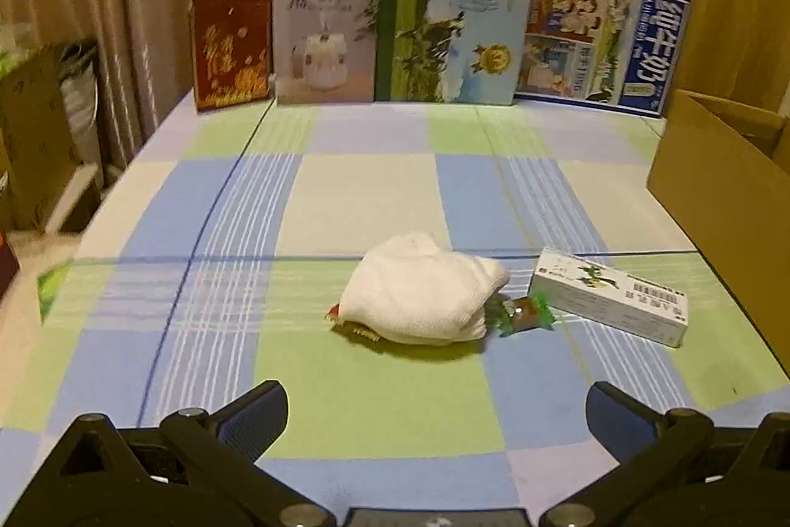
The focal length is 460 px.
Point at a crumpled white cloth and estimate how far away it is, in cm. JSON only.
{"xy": [422, 287], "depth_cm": 28.1}
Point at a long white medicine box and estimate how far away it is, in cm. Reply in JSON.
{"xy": [613, 296], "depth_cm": 32.0}
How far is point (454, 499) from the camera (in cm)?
22.2
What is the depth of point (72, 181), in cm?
98.4
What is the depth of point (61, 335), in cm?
25.9
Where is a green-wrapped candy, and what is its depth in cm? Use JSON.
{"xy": [527, 315], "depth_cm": 31.5}
